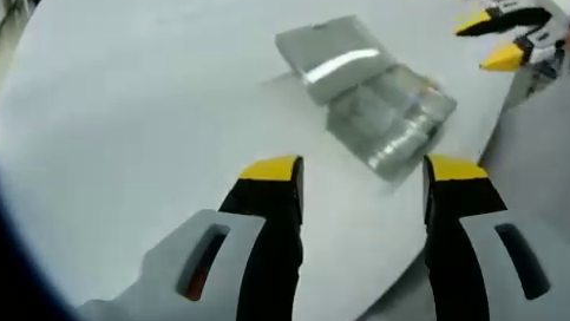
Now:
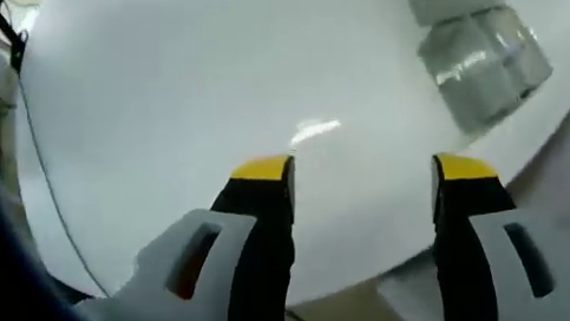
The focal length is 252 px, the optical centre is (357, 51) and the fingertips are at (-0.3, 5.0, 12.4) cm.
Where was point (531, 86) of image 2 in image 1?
[438, 122]
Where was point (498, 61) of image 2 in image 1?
[397, 114]
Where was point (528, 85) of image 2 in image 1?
[435, 122]
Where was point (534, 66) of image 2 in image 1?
[437, 105]
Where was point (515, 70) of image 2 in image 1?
[418, 116]
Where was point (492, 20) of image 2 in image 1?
[386, 82]
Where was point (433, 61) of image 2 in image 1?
[341, 132]
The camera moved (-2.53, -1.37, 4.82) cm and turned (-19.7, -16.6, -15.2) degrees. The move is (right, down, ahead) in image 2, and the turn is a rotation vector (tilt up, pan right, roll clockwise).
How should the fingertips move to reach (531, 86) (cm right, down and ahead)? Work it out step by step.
Match in image 1: (438, 122)
Lens distortion: too large to triangulate
Depth ≈ 23.7 cm
Right of the camera ≈ 20.0 cm
Down from the camera ≈ 4.1 cm
Offset = (right, down, depth) − fingertips = (20.0, 4.1, 23.7) − (-0.3, 5.0, 12.4) = (20.3, -0.9, 11.3) cm
Is that point where the fingertips would close? no
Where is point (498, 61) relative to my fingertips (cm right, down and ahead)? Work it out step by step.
Match in image 1: (397, 114)
Lens distortion: too large to triangulate
Depth ≈ 23.7 cm
Right of the camera ≈ 15.0 cm
Down from the camera ≈ 1.2 cm
Offset = (right, down, depth) − fingertips = (15.0, 1.2, 23.7) − (-0.3, 5.0, 12.4) = (15.3, -3.8, 11.3) cm
Is that point where the fingertips would close? no
